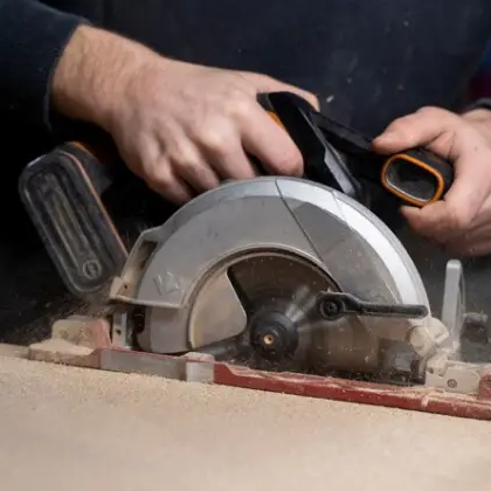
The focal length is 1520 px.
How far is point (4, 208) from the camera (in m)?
1.171
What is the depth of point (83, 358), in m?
0.954
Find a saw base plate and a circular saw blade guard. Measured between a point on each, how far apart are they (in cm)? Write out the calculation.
Saw base plate: at (211, 371), depth ≈ 92.5 cm
Circular saw blade guard: at (269, 230), depth ≈ 93.9 cm
Difference across the image ≈ 9.3 cm
Depth difference = 93.9 − 92.5 = 1.4 cm
Straight-line distance = √(difference across the image² + depth difference²) = √(9.3² + 1.4²) = 9.4 cm
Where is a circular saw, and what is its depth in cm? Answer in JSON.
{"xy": [263, 285], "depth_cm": 95.6}
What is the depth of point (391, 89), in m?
1.092
